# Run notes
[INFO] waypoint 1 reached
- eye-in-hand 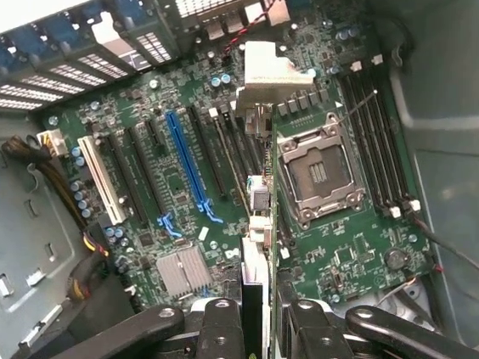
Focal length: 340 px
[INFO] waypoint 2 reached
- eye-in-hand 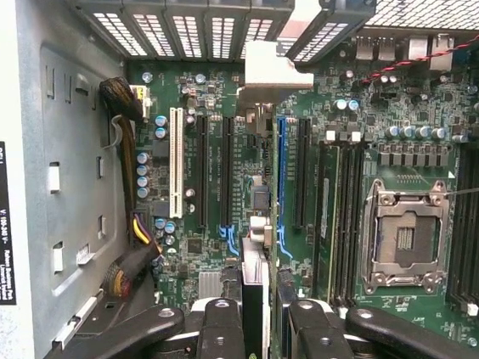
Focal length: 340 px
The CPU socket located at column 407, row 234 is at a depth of 289 mm.
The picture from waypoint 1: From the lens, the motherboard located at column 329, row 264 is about 344 mm away.
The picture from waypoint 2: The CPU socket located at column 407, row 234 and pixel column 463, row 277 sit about 67 mm from each other.
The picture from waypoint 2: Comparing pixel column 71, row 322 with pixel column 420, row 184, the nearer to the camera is pixel column 71, row 322.
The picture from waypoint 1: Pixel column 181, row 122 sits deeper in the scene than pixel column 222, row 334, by 229 mm.
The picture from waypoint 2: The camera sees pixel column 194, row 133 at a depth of 269 mm.
